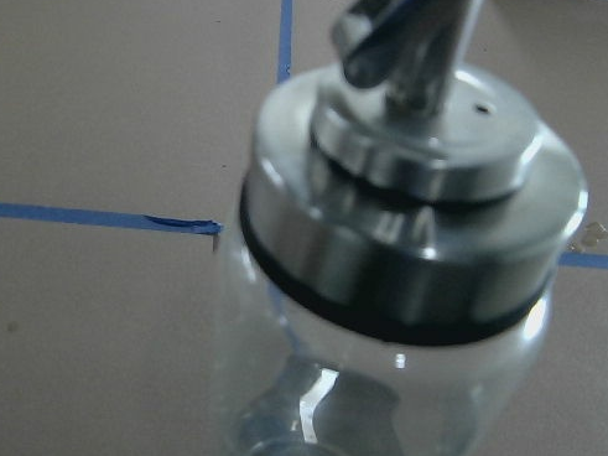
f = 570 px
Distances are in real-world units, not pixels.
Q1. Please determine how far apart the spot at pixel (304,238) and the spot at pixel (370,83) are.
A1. About 23 millimeters.

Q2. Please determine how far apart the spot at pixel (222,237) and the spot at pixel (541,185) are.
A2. About 222 millimeters.

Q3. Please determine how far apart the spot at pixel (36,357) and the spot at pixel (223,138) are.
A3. About 175 millimeters.

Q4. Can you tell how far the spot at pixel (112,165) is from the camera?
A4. About 324 millimeters.

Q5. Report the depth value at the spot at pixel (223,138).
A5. About 357 millimeters.

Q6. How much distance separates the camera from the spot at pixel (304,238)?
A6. About 81 millimeters.

